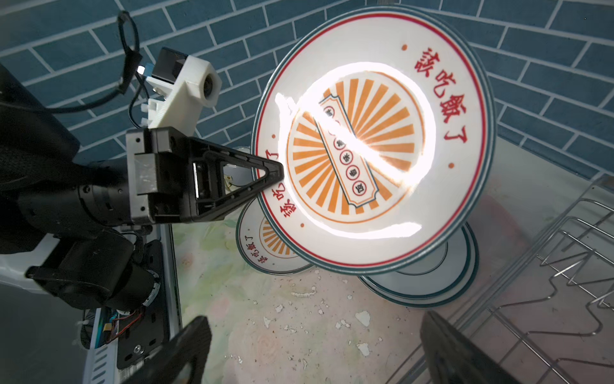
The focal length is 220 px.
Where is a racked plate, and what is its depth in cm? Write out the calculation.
Position in the image: (374, 124)
Edges: (257, 155), (494, 125)
Size in pixels = sqrt((494 - 257)**2 + (155 - 125)**2) = 239 px
Real size ~ 17.4 cm
Depth = focal length * real size / size in pixels = 220 * 17.4 / 239 = 16.0 cm
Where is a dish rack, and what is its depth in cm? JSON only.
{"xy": [538, 317], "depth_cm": 27.9}
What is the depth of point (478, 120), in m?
0.125
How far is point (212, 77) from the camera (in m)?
0.208
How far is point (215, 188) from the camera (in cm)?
19.4
